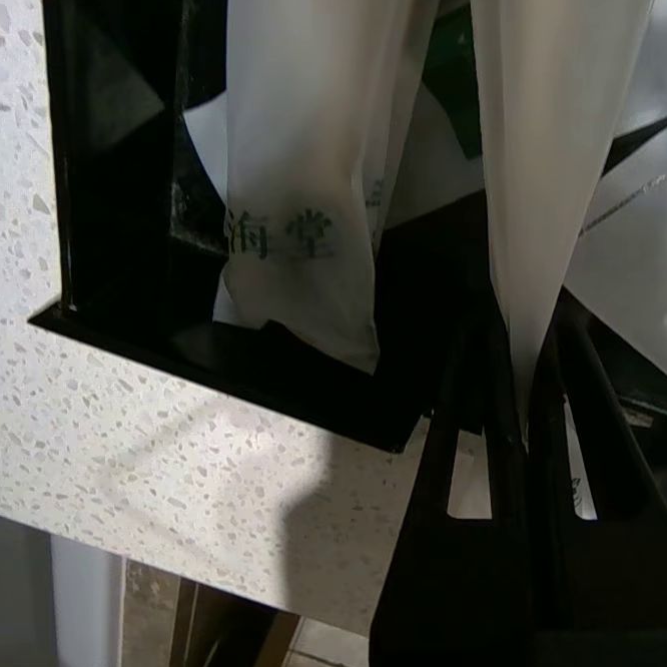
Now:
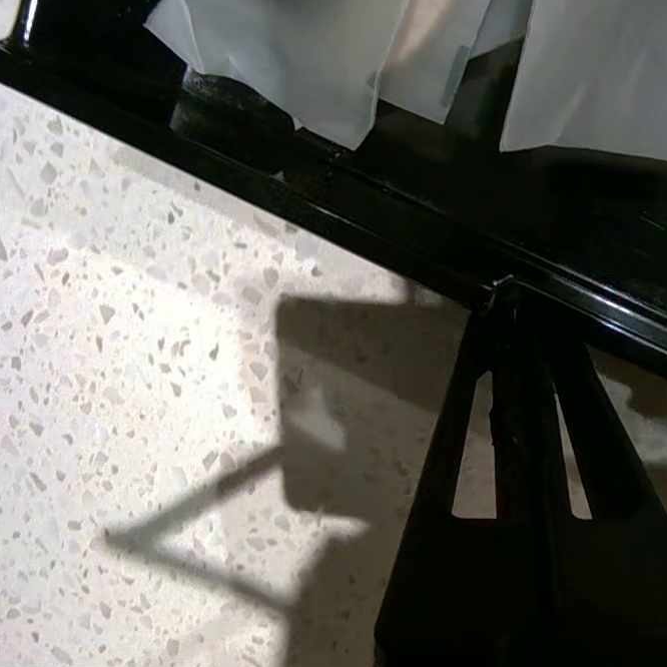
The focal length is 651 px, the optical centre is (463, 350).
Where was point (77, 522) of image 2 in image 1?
[164, 412]
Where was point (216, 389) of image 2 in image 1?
hidden
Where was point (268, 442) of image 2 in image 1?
hidden
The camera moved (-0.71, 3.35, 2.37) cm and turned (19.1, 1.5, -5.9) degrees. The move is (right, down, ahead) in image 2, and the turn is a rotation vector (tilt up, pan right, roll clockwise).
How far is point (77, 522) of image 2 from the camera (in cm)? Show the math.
Same point in image 1: (164, 412)
Lens distortion: small
With the camera's turn undone = (164, 412) rotated by (-19.1, -1.5, 5.9) degrees = (99, 612)
Disparity in y = 612 - 522 = 90 px
Pixels from centre = 612 - 350 = 262 px
Depth = (focal length · move down - pixels from centre · move ahead) / disparity = (651 · 3.35 - 262 · 2.37) / 90 = (2180.85 - 620.94) / 90 = 1559.91 / 90 = 17.3 cm
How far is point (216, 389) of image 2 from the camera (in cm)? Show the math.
Same point in image 1: hidden, so can't triangulate
Depth ≈ 16.1 cm
